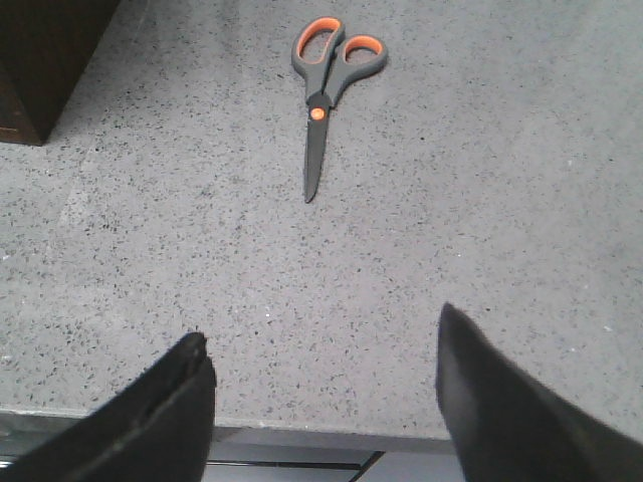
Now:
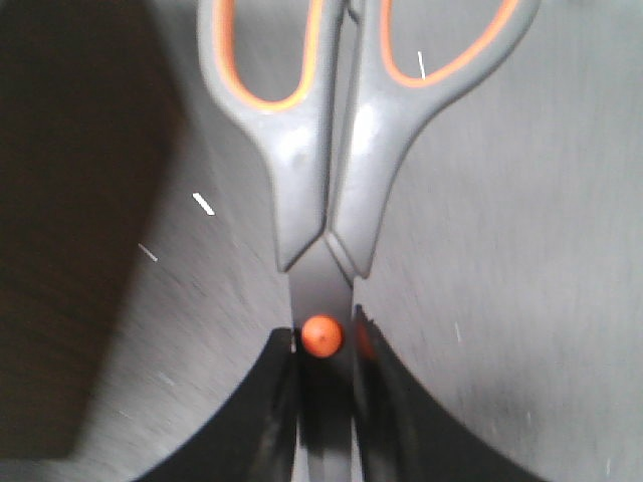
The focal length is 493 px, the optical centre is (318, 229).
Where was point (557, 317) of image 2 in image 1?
[459, 60]
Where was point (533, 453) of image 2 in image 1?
[451, 134]
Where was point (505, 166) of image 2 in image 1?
out of view
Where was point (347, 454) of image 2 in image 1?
moved
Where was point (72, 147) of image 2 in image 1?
out of view
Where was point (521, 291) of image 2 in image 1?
[429, 46]
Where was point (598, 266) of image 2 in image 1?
[487, 32]
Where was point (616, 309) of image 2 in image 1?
[505, 55]
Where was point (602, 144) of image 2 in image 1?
out of view
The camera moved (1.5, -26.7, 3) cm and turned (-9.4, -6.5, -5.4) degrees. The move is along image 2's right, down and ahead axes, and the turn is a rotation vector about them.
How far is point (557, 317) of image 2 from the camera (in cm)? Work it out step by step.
In image 1: (459, 60)
Lens distortion: small
Corrected for the turn = (459, 60) rotated by (9.4, 6.5, 5.4) degrees = (557, -28)
Shift in y = -28 - 317 = -345 px
Pixels from centre = -28 - 229 = -257 px
Depth = (focal length * move down - pixels from centre * move ahead) / shift = (493 * (-26.7) - (-257) * 3) / (-345) = (-13163.1 - (-771)) / (-345) = -12392.1 / (-345) = 35.9 cm
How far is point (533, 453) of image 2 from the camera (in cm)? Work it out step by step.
In image 1: (451, 134)
Lens distortion: small
Corrected for the turn = (451, 134) rotated by (9.4, 6.5, 5.4) degrees = (534, 58)
Shift in y = 58 - 453 = -395 px
Pixels from centre = 58 - 229 = -171 px
Depth = (focal length * move down - pixels from centre * move ahead) / shift = (493 * (-26.7) - (-171) * 3) / (-395) = (-13163.1 - (-513)) / (-395) = -12650.1 / (-395) = 32.0 cm
